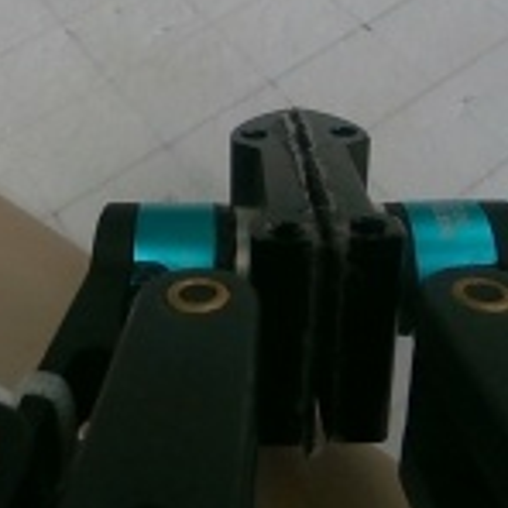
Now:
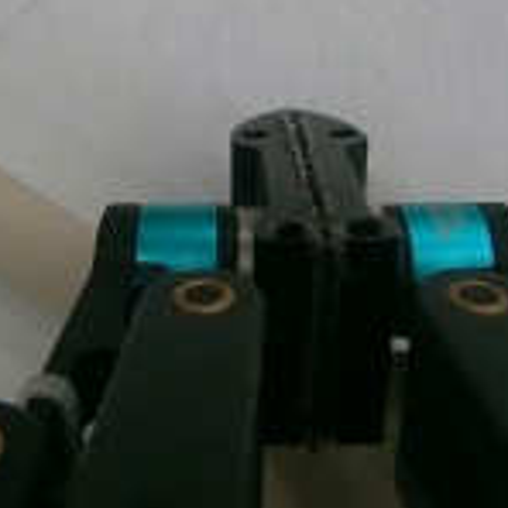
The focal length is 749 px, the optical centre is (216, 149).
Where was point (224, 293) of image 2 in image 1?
on the gripper
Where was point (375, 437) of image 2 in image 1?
on the gripper
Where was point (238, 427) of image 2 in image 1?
on the gripper
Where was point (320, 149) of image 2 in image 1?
on the gripper
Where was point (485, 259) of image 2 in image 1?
on the gripper
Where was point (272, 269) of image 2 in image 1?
on the gripper
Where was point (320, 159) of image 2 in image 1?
on the gripper
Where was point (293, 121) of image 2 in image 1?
on the gripper
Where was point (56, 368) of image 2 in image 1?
on the gripper
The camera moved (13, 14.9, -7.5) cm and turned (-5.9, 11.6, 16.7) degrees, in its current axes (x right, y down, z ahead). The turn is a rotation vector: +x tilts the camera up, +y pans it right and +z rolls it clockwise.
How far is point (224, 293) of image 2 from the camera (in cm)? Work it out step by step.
Match in image 1: it moves with the camera, so can't triangulate
Depth by eye ≈ 6.8 cm
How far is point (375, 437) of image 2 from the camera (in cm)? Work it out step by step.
Match in image 1: it moves with the camera, so can't triangulate
Depth by eye ≈ 7.6 cm
